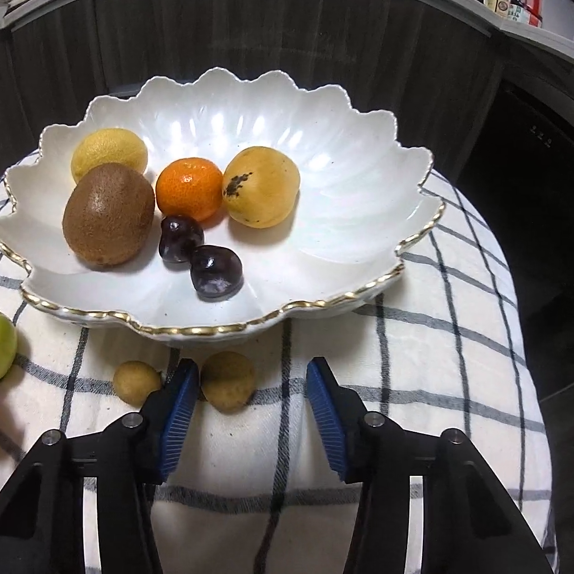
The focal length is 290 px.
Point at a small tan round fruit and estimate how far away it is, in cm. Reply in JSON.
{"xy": [228, 373], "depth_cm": 12.1}
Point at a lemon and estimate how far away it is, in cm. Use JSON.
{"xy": [122, 146], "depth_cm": 16.9}
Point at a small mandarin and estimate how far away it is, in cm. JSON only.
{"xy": [189, 186], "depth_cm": 16.2}
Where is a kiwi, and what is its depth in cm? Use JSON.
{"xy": [109, 211], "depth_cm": 13.7}
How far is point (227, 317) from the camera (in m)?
0.142
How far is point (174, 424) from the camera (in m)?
0.082
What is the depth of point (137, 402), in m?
0.118
